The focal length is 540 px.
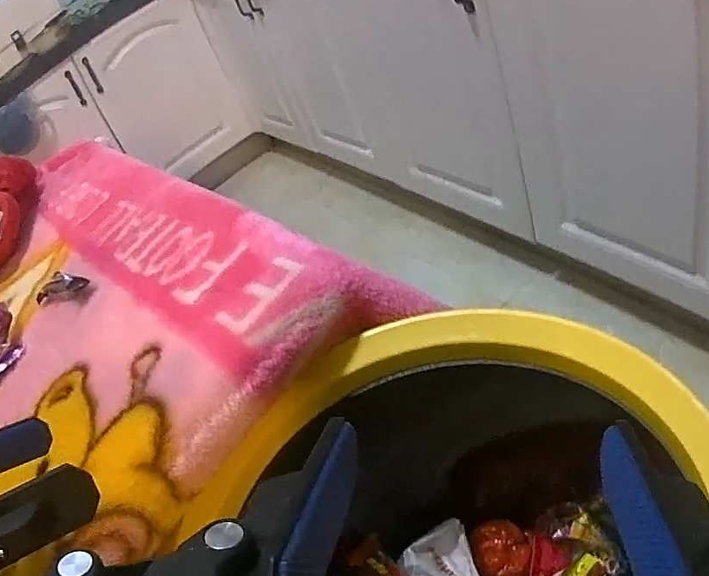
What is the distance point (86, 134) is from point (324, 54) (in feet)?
2.846

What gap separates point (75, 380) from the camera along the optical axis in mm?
300

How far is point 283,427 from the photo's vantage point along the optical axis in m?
0.286

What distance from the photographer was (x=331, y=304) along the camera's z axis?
0.923 ft

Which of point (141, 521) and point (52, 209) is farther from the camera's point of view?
point (52, 209)

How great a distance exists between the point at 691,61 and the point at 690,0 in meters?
0.070

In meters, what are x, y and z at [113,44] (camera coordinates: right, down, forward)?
(-0.784, -0.729, 1.406)

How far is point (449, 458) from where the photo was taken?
33.7 cm

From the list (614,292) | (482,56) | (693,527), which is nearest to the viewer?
(693,527)

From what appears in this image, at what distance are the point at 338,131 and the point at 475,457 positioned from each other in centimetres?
107.1

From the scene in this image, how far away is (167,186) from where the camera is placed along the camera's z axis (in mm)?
459

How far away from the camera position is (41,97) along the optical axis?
133.6 centimetres

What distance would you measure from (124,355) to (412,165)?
88.4 cm

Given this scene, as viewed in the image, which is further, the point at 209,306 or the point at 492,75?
the point at 492,75

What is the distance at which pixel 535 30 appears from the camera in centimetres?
58.3

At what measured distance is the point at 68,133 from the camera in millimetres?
1428

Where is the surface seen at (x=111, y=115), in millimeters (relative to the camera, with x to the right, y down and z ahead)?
(-787, -525, 1491)

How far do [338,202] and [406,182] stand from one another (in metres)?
0.306

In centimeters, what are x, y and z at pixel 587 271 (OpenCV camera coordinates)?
(41.8, -3.2, 89.9)

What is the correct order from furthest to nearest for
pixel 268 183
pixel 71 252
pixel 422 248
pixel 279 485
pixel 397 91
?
1. pixel 268 183
2. pixel 422 248
3. pixel 397 91
4. pixel 71 252
5. pixel 279 485

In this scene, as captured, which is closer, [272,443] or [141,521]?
[141,521]

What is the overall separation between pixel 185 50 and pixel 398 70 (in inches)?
38.30

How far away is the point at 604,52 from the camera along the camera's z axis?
51.7 cm
